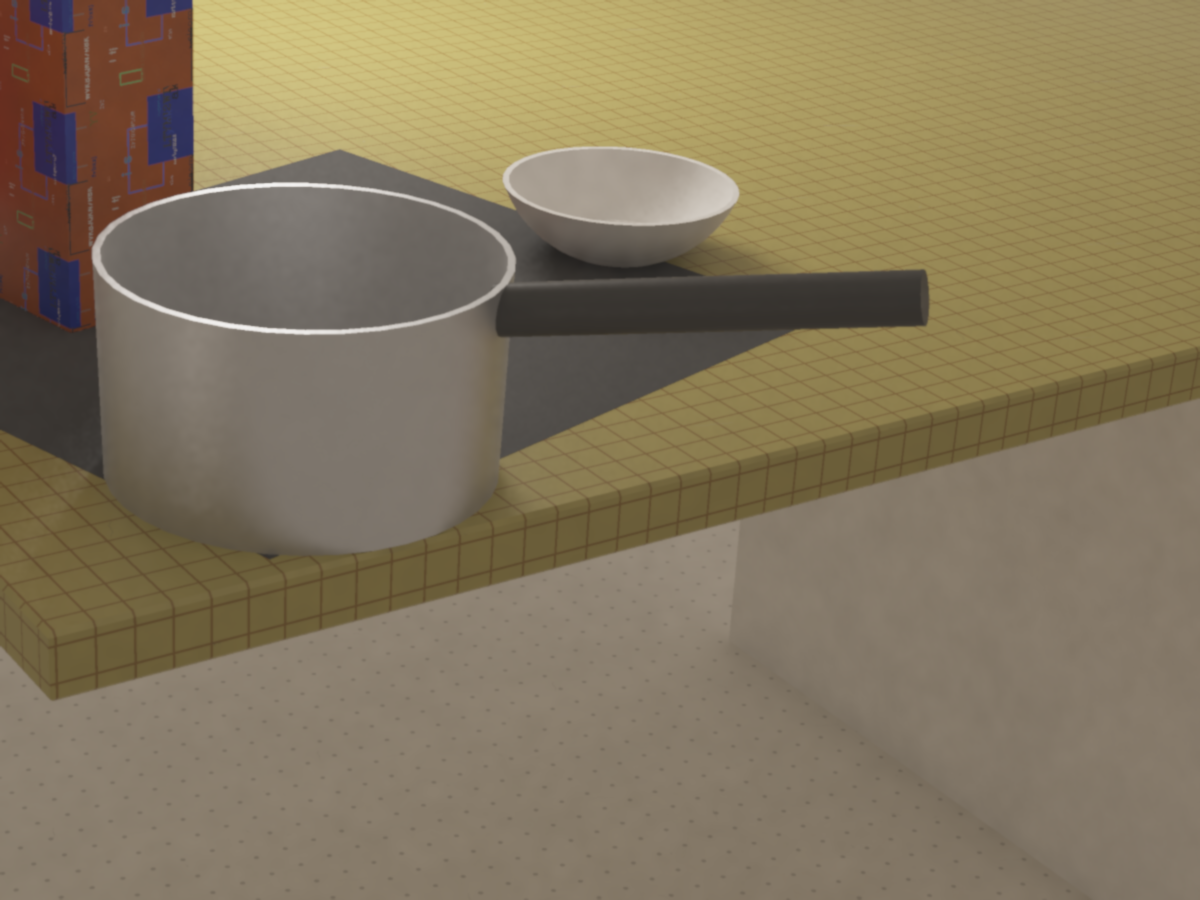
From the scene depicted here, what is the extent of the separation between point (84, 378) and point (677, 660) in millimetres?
1529

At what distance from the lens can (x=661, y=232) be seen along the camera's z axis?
4.193 feet

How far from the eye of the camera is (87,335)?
1.19 m

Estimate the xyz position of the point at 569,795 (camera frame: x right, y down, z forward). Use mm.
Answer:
(-28, 320, 2381)

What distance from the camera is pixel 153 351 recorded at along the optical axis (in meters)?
0.98

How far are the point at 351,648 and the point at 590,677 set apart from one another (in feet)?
0.80

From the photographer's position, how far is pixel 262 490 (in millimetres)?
993

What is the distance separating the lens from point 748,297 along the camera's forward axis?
3.246ft

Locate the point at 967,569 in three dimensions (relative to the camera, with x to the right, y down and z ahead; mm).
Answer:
(333, 108, 2333)

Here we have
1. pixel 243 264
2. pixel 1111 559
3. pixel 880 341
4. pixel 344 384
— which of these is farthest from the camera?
pixel 1111 559

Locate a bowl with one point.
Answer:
(620, 199)

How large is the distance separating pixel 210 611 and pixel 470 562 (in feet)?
0.39

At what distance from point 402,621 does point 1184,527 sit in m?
0.89

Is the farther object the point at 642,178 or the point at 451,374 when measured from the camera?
the point at 642,178

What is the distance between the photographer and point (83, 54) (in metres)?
1.14

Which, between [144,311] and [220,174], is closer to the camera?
[144,311]

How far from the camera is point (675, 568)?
2809mm

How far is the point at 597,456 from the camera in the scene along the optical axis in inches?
43.56
